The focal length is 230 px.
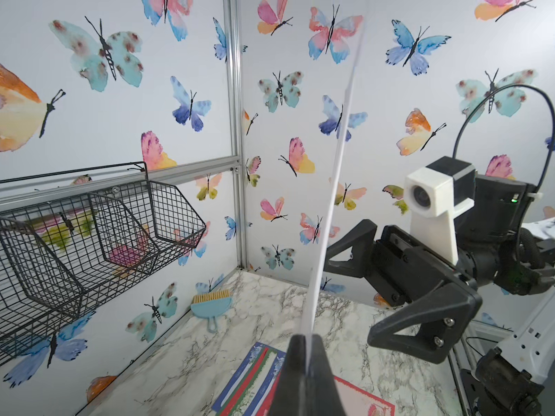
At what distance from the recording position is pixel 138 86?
1.678 feet

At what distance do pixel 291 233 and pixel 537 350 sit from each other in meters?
0.664

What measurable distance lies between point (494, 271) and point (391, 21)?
2.007 feet

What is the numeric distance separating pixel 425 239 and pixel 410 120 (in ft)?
1.706

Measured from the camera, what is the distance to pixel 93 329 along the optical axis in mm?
493

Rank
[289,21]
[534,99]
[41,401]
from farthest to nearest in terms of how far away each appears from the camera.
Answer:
[289,21] > [534,99] > [41,401]

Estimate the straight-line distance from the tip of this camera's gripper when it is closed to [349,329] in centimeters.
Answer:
65.9

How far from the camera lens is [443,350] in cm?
16.5

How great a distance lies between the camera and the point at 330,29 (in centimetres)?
62.9

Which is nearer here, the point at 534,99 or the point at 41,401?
the point at 41,401

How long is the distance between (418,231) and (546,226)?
8.50 inches

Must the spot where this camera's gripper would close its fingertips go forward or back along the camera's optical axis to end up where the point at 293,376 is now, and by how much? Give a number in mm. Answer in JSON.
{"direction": "back", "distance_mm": 25}

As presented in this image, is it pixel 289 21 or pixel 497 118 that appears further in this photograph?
pixel 289 21

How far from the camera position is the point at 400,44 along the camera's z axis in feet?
1.871

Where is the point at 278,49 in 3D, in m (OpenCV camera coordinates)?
(0.007, -0.439, 0.700)

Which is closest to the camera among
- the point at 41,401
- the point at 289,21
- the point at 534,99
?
the point at 41,401

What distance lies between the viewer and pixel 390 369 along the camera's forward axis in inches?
21.36

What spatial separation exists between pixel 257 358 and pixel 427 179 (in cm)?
57.5

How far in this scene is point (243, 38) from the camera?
2.402 ft

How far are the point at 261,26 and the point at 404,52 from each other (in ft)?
1.356

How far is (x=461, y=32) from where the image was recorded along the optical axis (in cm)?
51.2

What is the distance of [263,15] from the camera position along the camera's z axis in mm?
691

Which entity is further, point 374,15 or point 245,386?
point 374,15

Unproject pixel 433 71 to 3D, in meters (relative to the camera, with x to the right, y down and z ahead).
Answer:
(0.394, -0.322, 0.555)

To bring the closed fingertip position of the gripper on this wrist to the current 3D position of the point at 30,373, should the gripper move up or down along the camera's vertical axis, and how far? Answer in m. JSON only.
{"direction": "down", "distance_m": 0.196}

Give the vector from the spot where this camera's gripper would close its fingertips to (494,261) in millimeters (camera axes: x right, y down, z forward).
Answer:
(212, -1, 121)

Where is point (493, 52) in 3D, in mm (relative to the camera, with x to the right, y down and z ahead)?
(501, -337, 496)
